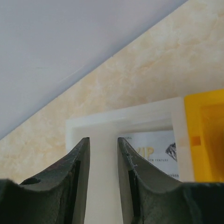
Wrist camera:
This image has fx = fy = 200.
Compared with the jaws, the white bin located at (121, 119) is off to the right.
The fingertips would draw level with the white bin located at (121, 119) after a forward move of 3 cm.
